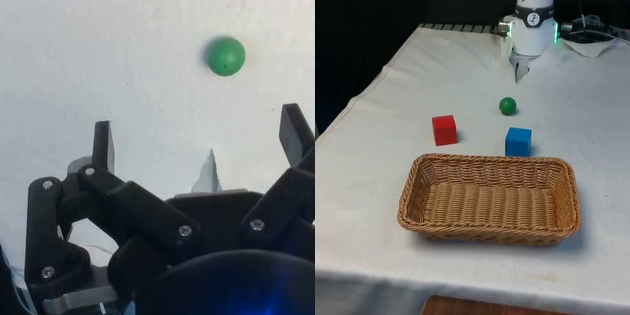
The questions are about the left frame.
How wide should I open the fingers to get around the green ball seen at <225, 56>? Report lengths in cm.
About 4.2 cm

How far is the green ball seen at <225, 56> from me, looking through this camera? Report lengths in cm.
About 54.9 cm

